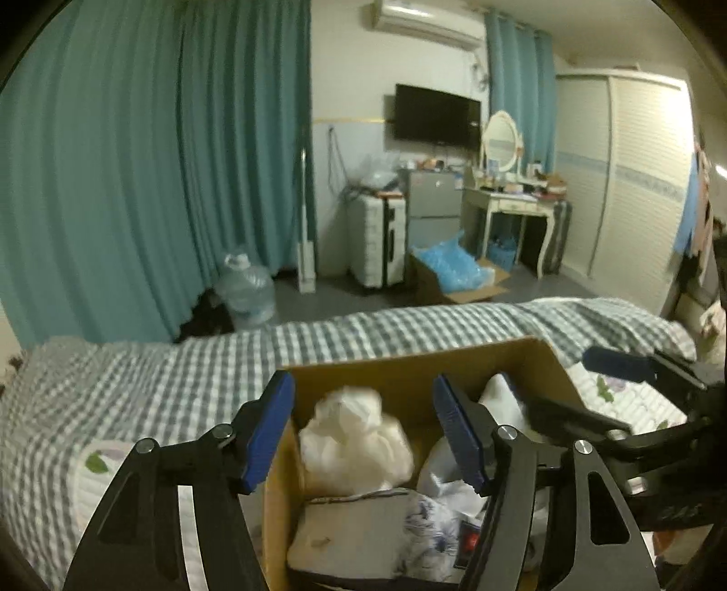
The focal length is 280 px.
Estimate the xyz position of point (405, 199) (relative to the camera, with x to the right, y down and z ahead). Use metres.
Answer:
(0.266, -0.637, 1.589)

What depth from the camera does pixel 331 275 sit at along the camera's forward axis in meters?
2.112

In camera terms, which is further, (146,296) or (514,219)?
(514,219)

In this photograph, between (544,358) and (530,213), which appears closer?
(544,358)

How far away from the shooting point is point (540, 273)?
2051 millimetres

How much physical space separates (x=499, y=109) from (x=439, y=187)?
1.070 metres

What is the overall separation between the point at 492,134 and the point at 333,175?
52.55 inches

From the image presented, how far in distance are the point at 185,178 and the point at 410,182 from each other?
1.469 m

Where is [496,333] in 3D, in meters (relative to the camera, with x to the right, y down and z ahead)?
(0.197, 0.039, 0.373)

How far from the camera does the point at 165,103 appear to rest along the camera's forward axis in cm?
101.5

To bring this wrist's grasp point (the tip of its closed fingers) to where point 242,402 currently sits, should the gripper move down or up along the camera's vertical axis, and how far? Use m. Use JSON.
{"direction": "down", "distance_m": 0.070}

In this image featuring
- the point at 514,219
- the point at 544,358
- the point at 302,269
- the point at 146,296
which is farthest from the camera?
the point at 514,219

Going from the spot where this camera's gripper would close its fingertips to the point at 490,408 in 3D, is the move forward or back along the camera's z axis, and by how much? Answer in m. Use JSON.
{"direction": "forward", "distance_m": 0.052}

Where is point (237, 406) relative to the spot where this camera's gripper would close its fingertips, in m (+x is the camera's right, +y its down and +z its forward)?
(-0.134, 0.074, 0.138)

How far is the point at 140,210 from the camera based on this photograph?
3.180 ft

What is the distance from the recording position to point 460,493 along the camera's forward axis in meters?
0.144

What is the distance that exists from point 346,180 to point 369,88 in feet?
2.321

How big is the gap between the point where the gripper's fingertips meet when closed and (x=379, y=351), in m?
0.208

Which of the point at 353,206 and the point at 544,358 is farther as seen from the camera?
the point at 353,206

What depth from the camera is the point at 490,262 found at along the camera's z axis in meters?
1.753

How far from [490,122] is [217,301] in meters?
2.355

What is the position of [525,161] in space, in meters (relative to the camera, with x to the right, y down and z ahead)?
(1.435, -1.261, 1.897)

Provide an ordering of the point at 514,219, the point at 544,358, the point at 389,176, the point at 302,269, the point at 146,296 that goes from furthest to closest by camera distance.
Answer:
the point at 514,219
the point at 302,269
the point at 389,176
the point at 146,296
the point at 544,358

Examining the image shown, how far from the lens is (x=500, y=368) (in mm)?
216

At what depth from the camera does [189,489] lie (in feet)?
0.566

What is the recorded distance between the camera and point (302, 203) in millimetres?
1826

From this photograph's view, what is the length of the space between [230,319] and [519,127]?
264.7 cm
